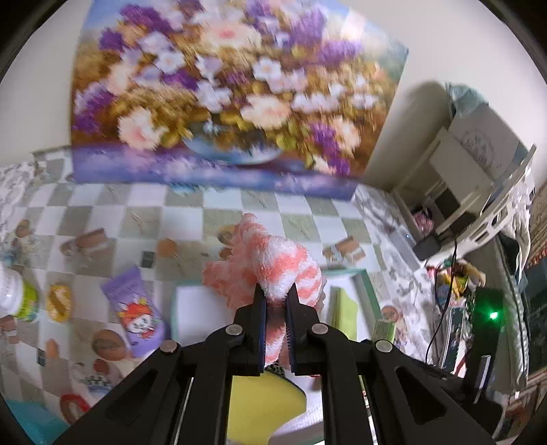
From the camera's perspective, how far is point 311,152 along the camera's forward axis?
0.357 m

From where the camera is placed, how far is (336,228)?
39.4cm

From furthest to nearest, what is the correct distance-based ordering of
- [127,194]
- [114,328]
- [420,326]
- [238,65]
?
[420,326] > [127,194] > [238,65] > [114,328]

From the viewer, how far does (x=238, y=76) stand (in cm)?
24.3

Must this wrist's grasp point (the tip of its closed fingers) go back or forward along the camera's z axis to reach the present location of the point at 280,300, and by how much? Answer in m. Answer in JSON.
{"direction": "back", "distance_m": 0.021}

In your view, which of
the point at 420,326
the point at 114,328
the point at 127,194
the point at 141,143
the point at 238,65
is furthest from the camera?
the point at 420,326

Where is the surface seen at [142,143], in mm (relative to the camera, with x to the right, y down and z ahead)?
(-209, -147, 267)

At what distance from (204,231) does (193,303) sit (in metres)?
0.111

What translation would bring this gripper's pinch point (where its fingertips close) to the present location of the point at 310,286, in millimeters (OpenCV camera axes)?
(26, -1, 4)

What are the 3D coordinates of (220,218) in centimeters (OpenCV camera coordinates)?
(-8.2, -2.5, 32.4)

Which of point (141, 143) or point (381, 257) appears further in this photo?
point (381, 257)

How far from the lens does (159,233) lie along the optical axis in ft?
0.903

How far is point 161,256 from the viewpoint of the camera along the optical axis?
0.259 meters

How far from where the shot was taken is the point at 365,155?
387mm

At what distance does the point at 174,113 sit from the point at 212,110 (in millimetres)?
59

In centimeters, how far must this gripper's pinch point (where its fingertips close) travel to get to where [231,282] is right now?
4.3

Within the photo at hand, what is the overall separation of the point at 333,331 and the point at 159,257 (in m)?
0.255

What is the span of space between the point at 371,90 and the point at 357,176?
190 millimetres

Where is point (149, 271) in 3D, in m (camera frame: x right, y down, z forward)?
(-0.164, 0.048, 0.242)

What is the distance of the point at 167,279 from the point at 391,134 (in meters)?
0.582

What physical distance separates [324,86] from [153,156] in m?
0.306

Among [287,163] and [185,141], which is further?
[287,163]

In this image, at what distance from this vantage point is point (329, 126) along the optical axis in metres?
0.330

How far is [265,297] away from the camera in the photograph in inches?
4.15

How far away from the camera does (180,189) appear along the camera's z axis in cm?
33.0

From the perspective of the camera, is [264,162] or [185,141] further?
[264,162]

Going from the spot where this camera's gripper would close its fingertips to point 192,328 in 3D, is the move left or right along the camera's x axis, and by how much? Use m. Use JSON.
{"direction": "left", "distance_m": 0.095}
